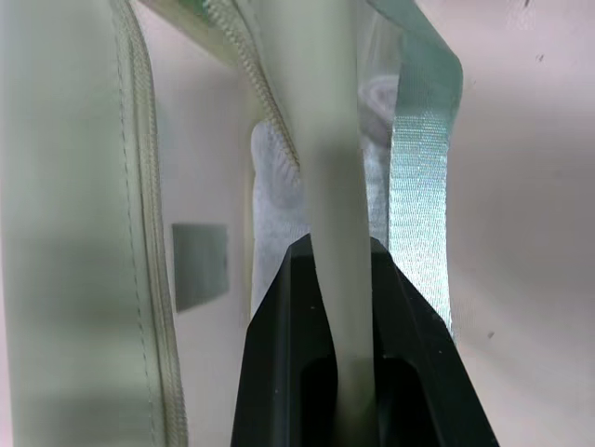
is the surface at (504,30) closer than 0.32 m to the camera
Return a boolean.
true
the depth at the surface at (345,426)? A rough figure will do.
0.06 m
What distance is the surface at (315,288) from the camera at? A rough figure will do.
0.07 m
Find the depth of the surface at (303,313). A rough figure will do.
0.06 m
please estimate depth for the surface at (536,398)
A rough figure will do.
0.19 m
